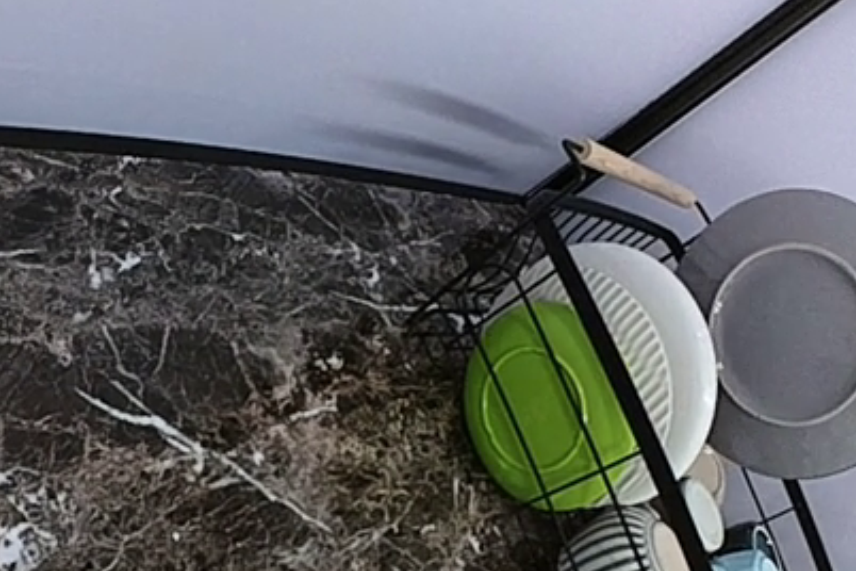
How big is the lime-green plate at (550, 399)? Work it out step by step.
True size: about 14.8 cm
Edge pixels: (498, 318), (584, 508)
Size in pixels = sqrt((584 - 498)^2 + (508 - 318)^2) = 209 px
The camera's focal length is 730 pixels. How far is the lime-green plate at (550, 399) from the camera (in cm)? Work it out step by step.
Distance = focal length * true size / size in pixels = 730 * 14.8 / 209 = 51.7 cm
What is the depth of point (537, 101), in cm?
70.1
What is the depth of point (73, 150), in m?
0.442
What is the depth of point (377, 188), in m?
0.654
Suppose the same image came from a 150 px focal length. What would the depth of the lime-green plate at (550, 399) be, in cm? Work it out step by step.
Distance = focal length * true size / size in pixels = 150 * 14.8 / 209 = 10.6 cm
